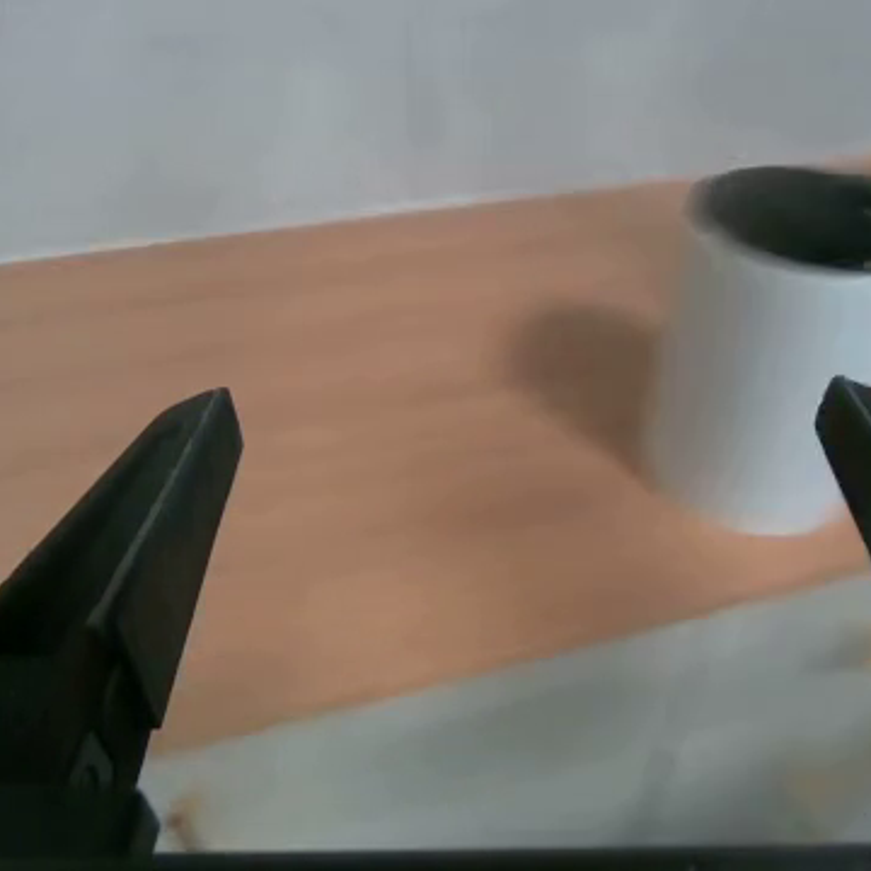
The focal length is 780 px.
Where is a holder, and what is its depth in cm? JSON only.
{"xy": [782, 339], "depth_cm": 43.6}
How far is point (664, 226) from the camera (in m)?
0.878
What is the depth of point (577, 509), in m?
0.545
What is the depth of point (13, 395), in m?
0.624
